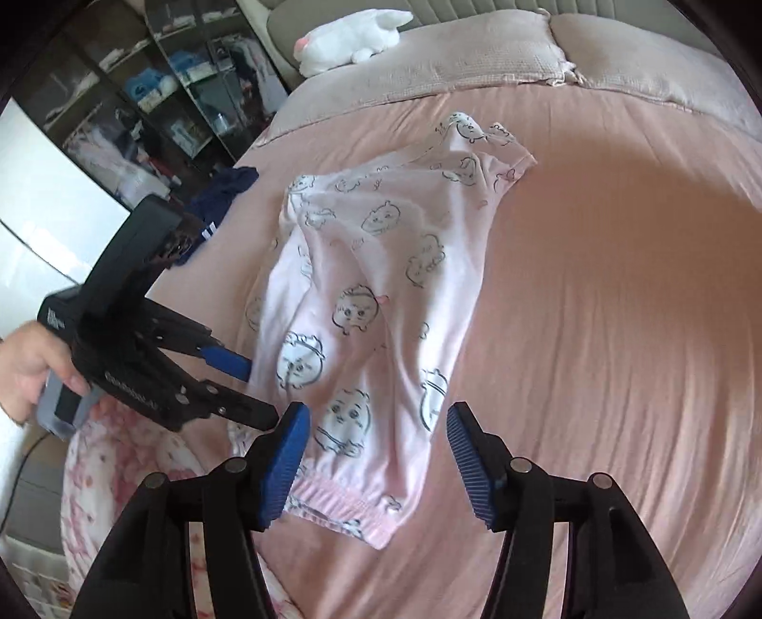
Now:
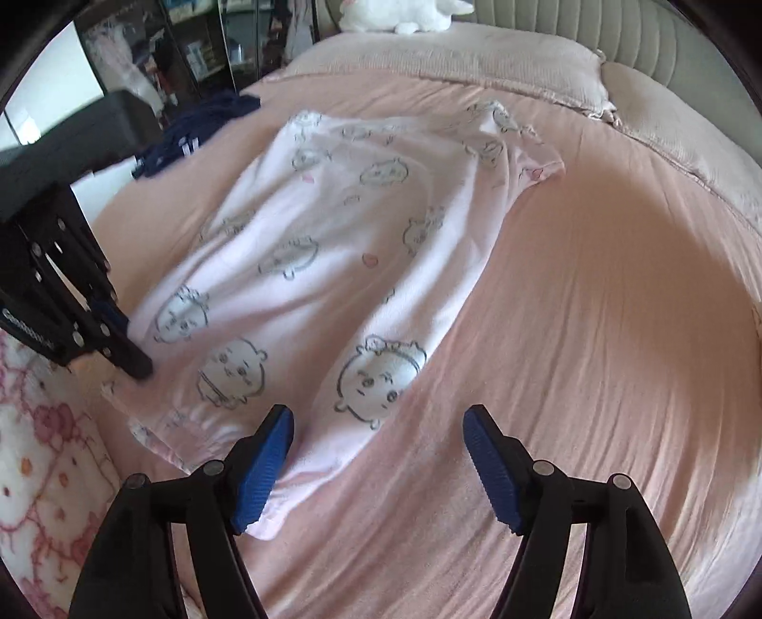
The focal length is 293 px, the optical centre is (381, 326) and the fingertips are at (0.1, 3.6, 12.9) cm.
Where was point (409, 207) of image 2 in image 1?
[407, 244]
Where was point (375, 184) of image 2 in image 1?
[375, 231]
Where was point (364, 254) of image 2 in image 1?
[379, 296]
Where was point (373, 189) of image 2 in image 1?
[375, 236]
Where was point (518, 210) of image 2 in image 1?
[502, 216]
